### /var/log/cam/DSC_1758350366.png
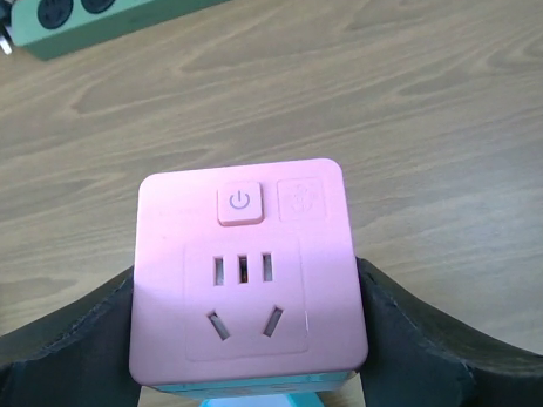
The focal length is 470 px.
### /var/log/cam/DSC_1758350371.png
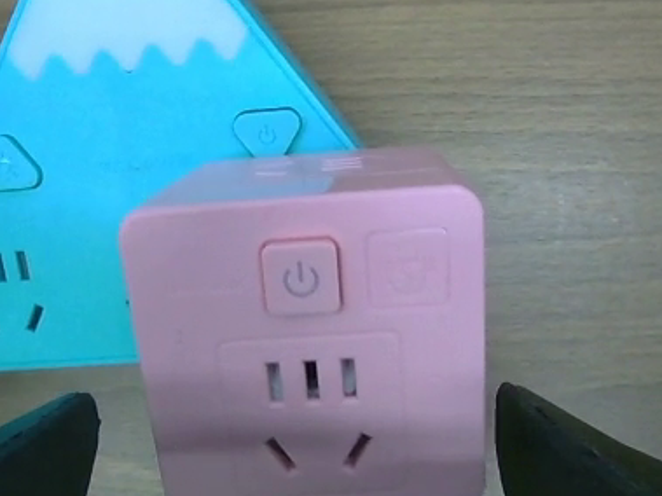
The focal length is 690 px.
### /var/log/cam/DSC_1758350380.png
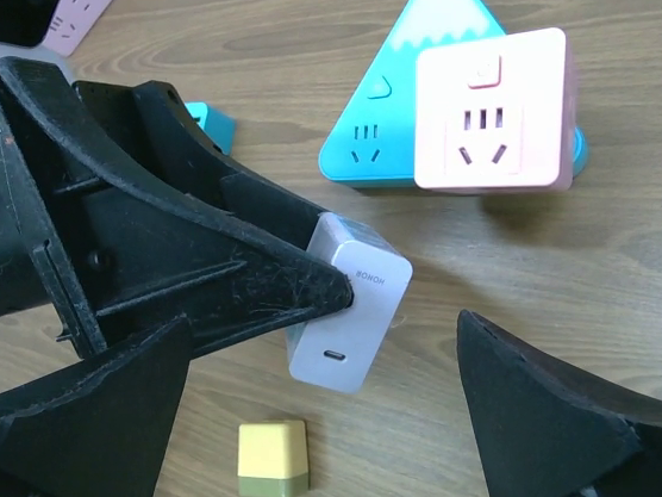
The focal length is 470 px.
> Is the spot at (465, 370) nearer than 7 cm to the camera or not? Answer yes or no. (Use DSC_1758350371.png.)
No.
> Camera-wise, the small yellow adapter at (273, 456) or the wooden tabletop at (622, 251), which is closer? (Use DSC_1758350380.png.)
wooden tabletop
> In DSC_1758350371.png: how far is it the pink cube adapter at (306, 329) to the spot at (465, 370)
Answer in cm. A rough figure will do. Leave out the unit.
3
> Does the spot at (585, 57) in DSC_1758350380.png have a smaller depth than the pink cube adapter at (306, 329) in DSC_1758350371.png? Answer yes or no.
No.
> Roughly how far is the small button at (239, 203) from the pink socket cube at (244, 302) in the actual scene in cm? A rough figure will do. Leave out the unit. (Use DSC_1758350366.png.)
3
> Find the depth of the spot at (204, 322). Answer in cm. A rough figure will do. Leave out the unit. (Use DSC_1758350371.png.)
11
